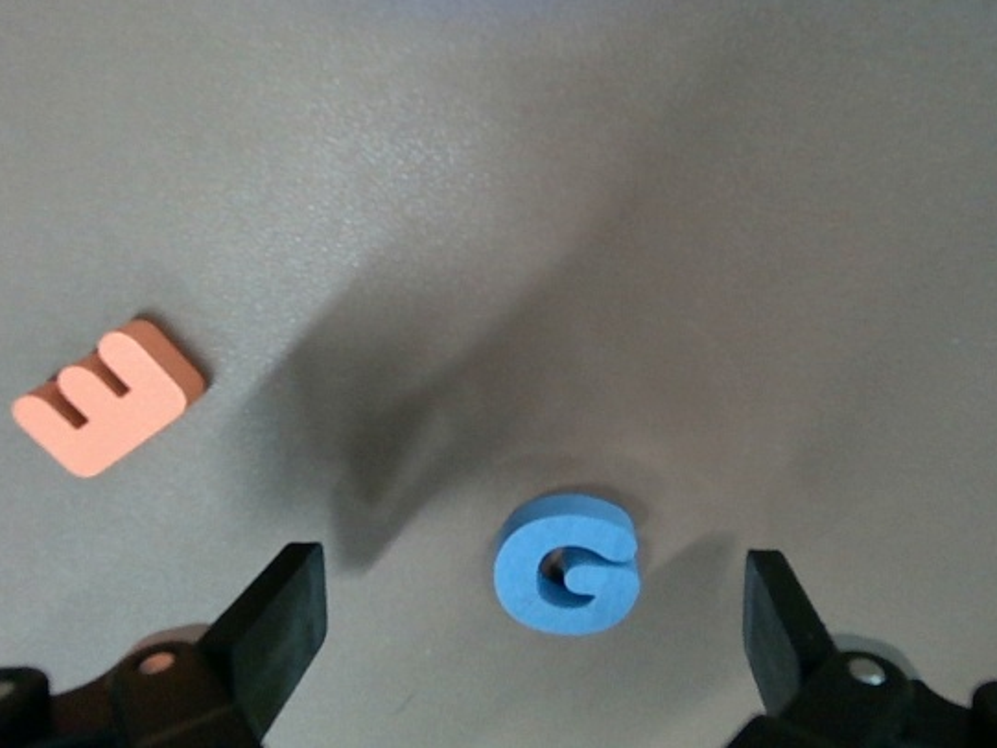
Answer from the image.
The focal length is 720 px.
[request] When pixel columns are numbered from the right, which object has the smaller column index, the orange letter near (115, 398) or the small blue letter near (581, 596)?
[reply] the small blue letter
[request] Looking from the camera, on which side of the small blue letter near (581, 596) would you find the orange letter near (115, 398), left or right?
[reply] left
[request] If you swept your eyes down from the top edge of the picture, which of the small blue letter near (581, 596) or the orange letter near (115, 398) would you come to first?
[reply] the orange letter
